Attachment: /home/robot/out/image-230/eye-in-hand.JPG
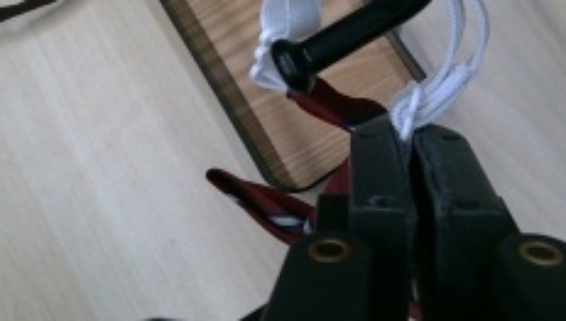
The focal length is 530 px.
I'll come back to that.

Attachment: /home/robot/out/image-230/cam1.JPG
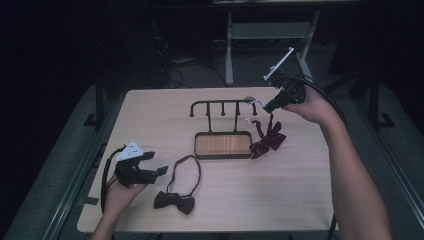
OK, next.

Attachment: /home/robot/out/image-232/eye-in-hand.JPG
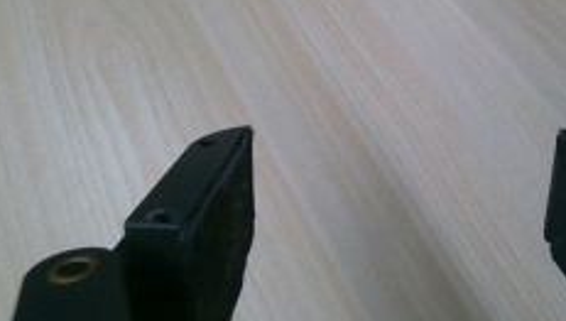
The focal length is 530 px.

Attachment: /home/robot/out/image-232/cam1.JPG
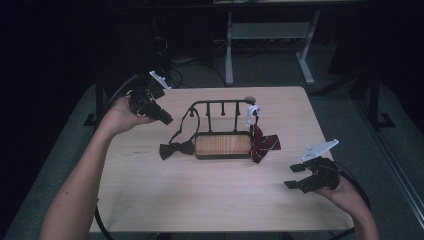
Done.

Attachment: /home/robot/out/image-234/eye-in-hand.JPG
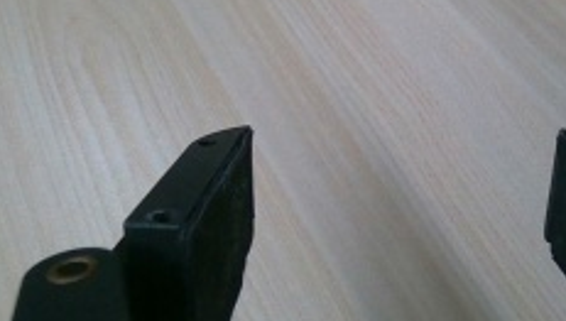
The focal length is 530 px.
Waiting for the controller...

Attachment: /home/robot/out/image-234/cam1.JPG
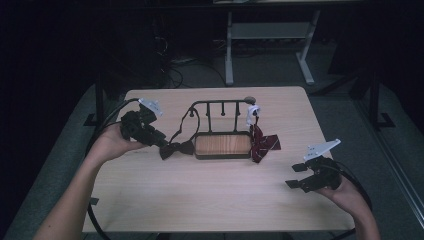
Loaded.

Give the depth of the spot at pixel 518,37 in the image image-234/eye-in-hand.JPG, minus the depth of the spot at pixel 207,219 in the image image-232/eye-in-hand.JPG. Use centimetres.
9.3 centimetres.

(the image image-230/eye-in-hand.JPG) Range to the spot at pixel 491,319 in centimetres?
6.9 centimetres.

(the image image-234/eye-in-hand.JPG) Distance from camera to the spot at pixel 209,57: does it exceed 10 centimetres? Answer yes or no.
Yes.

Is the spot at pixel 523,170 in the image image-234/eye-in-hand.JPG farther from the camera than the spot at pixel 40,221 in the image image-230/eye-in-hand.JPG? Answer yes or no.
No.

